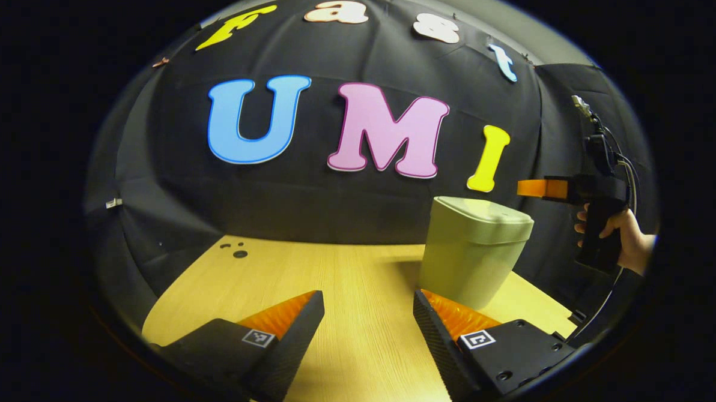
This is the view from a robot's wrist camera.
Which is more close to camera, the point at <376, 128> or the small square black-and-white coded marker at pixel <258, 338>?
the small square black-and-white coded marker at pixel <258, 338>
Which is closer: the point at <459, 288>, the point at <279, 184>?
the point at <459, 288>
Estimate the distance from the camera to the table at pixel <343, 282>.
49.7 centimetres
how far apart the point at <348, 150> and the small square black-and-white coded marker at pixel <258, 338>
54.0 centimetres
